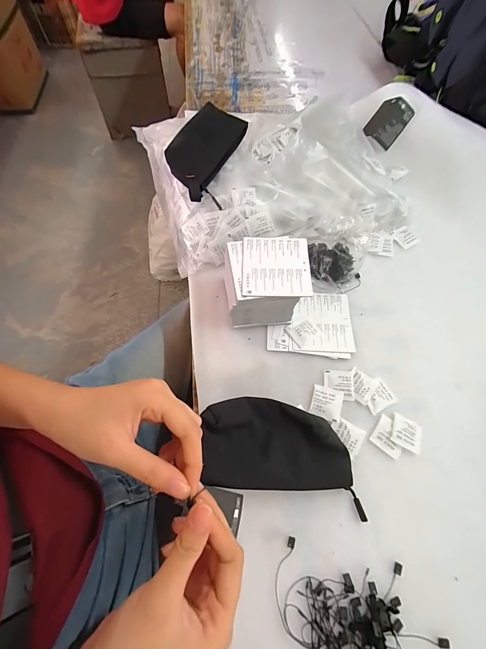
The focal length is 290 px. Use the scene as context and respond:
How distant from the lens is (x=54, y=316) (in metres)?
1.274

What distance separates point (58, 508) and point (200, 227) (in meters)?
0.404

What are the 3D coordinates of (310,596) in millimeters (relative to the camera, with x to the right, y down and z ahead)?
(69, 281, 301)

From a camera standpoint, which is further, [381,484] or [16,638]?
[381,484]

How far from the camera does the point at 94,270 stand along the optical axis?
1.389 meters

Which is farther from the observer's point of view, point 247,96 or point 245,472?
point 247,96

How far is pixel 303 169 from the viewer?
49.3 centimetres

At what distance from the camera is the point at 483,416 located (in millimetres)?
405

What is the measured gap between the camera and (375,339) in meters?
0.442

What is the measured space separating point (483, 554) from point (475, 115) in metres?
0.854

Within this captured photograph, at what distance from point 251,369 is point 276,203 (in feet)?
0.924

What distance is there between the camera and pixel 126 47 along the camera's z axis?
1.463m

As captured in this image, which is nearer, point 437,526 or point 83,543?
point 83,543

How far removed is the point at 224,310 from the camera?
1.472 ft

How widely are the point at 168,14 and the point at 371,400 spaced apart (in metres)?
1.965

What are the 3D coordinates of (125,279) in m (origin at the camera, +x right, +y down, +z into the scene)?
(-0.546, -0.207, 1.348)

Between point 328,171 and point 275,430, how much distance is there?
17.43 inches

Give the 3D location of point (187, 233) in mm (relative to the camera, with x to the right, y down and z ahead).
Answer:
(-93, -152, 489)

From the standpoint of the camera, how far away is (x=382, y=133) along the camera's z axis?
64.6cm

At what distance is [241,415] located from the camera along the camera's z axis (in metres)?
0.337

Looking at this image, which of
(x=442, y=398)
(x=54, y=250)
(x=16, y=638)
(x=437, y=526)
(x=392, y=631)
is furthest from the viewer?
(x=54, y=250)

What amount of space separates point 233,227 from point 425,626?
0.535m

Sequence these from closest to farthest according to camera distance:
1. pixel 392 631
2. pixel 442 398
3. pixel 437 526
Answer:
pixel 392 631, pixel 437 526, pixel 442 398
